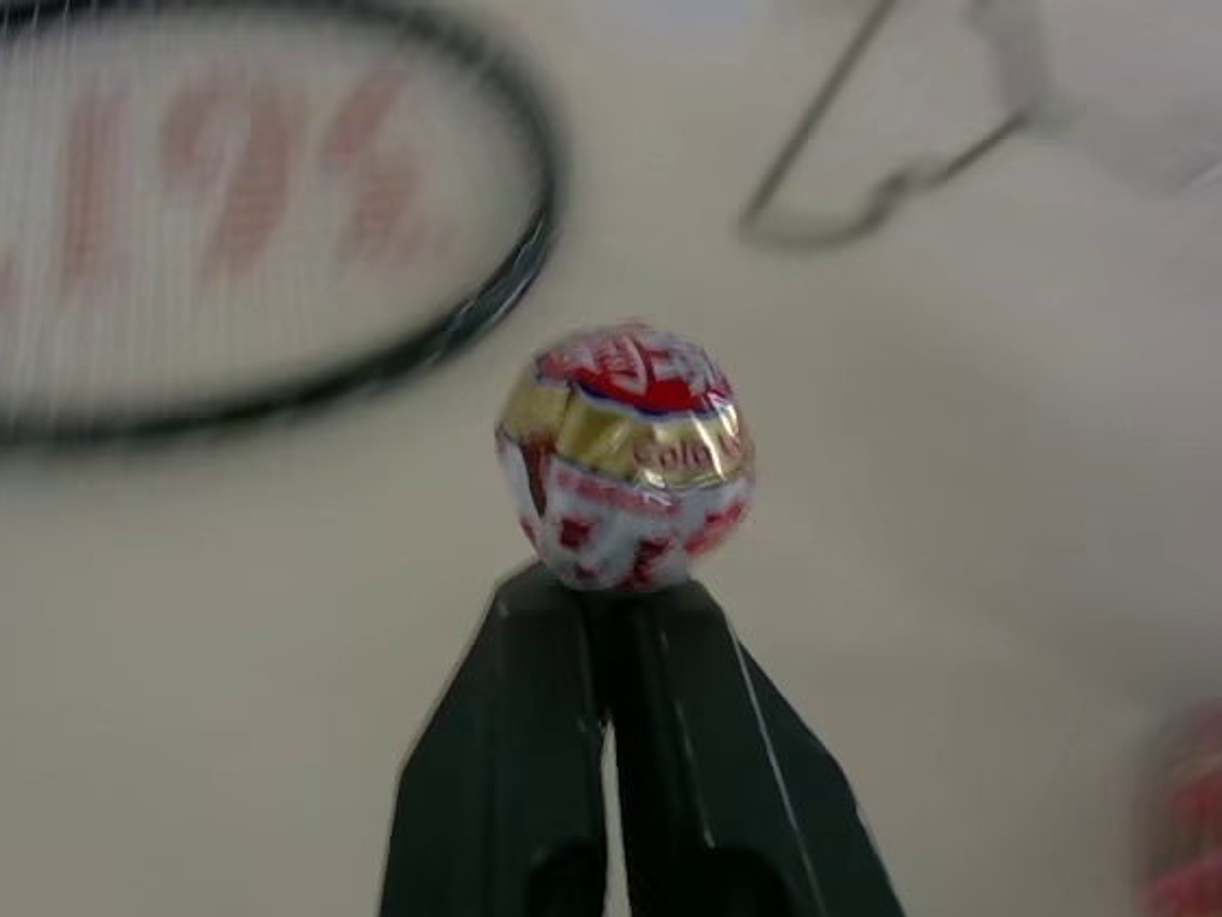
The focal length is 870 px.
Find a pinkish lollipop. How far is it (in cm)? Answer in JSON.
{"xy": [621, 458], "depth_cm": 7.6}
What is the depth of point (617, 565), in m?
0.079
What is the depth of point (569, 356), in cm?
8.1
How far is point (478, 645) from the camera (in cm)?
7.6
